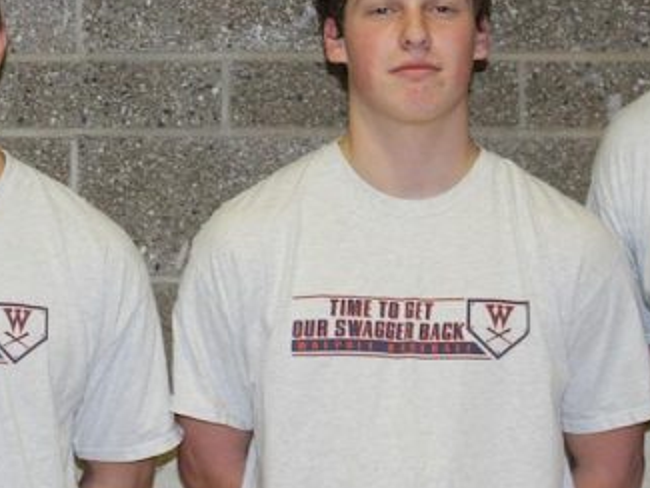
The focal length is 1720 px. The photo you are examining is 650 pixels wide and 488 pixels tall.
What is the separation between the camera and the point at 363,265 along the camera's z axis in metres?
2.59

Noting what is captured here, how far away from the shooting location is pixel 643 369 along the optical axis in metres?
2.69

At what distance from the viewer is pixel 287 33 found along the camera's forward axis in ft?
10.7

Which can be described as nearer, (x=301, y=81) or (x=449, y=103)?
(x=449, y=103)

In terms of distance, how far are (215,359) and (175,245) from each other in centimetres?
64

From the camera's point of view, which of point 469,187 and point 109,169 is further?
point 109,169

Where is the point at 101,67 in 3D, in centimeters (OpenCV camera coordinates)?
(-43, -34, 325)

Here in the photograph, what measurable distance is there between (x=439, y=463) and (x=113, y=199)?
102 centimetres

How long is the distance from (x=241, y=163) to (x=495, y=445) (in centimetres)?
93

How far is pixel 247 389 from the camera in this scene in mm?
2662

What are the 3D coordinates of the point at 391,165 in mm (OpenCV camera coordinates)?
(100, -121, 2670)

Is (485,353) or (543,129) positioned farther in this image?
(543,129)

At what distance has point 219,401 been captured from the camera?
2663 mm

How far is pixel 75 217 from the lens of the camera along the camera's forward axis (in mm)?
2650

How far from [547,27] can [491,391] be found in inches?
38.8

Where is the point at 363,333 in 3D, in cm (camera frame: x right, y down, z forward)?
(6, 13, 256)

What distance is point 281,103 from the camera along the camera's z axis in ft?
10.8

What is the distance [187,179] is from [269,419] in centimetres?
83

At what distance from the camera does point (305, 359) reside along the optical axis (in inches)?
101

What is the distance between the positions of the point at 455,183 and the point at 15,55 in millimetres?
1005

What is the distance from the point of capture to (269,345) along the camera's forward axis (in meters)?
2.58
